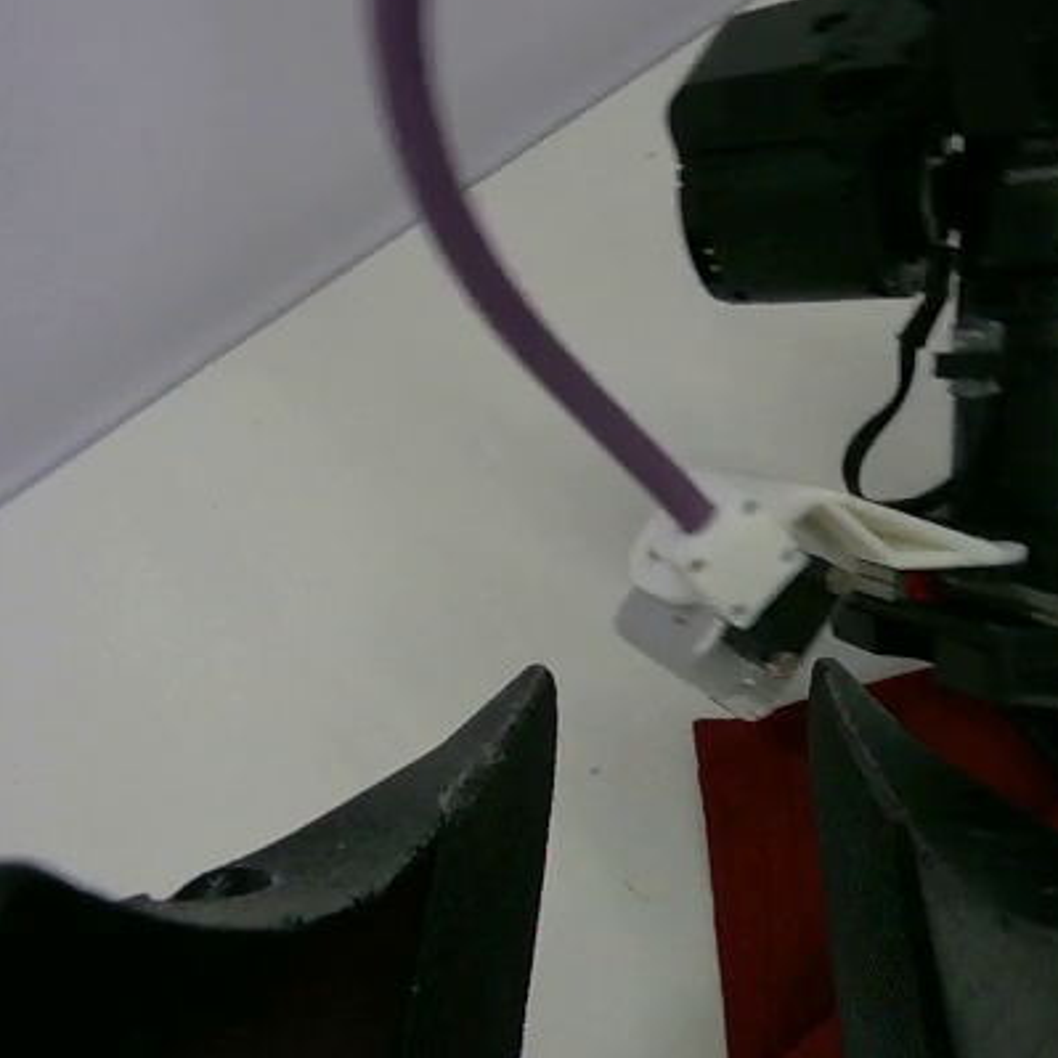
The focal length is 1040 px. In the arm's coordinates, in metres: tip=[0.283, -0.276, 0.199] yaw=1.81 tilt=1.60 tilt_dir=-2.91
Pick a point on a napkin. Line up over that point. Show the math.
Napkin: pixel (764, 871)
Spot straight below the gripper: (835, 1056)
Gap right in the image ≈ -0.017 m
Gap up in the image ≈ 0.054 m
Image right, in the arm's axes = (cos(yaw), sin(yaw)) = (cos(1.81), sin(1.81)) = (-0.237, 0.972)
Image up, in the arm's axes = (-sin(yaw), cos(yaw)) = (-0.972, -0.237)
Move = gap right · image right + gap up · image up = -0.017 · (-0.237, 0.972) + 0.054 · (-0.972, -0.237) = (-0.048, -0.029) m
New position = tip + move = (0.283, -0.276) + (-0.048, -0.029) = (0.235, -0.305) m
Distance to move = √((-0.048)² + (-0.029)²) = 0.056 m
Lined up to begin with (within 0.02 m)? 0.056 ≥ 0.02, so no
